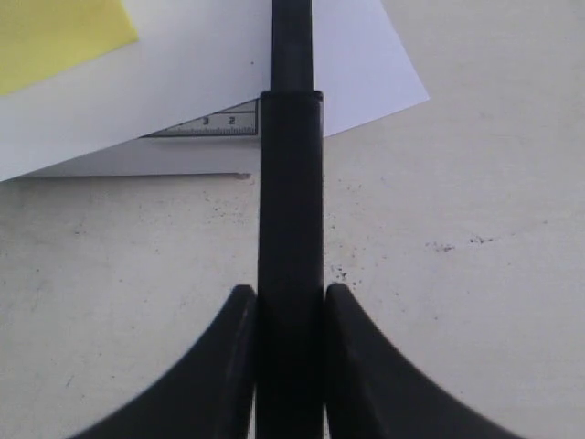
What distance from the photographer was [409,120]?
0.21m

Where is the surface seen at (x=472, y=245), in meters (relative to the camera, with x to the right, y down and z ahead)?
(0.075, 0.019, 0.187)

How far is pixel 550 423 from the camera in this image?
165 millimetres

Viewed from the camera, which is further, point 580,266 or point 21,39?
point 580,266

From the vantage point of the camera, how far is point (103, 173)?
0.20 metres

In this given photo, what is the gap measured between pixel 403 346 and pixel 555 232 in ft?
0.26

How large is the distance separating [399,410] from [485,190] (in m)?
0.15

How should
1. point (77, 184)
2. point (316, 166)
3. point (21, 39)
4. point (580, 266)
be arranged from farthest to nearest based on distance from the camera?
point (77, 184) > point (580, 266) > point (21, 39) > point (316, 166)

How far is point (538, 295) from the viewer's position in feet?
0.59

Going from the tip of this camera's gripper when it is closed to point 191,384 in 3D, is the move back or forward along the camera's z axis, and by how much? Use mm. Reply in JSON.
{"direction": "back", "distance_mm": 48}

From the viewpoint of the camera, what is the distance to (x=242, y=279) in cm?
18.8

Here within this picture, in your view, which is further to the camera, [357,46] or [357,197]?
[357,197]

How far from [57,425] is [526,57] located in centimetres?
25.5

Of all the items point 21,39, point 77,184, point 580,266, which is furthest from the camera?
point 77,184

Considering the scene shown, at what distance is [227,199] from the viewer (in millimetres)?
199

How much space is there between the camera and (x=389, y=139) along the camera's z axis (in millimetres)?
204

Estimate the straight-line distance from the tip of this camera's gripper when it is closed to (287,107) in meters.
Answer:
0.06

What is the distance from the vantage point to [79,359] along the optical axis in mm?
181

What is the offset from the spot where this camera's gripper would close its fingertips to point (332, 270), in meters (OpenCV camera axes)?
(0.018, -0.003, 0.067)

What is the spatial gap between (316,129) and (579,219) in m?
0.13

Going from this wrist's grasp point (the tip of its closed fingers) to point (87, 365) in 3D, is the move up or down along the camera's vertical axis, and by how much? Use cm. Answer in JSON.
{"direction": "down", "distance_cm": 3.4}

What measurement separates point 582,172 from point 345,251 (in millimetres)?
107

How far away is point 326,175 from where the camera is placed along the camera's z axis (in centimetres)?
20.0

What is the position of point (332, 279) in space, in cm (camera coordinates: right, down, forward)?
(1.7, 3.3, 18.6)

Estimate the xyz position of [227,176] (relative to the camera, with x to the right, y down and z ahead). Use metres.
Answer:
(-0.029, -0.011, 0.202)

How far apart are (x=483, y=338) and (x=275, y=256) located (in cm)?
11.0

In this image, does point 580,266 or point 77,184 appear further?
point 77,184
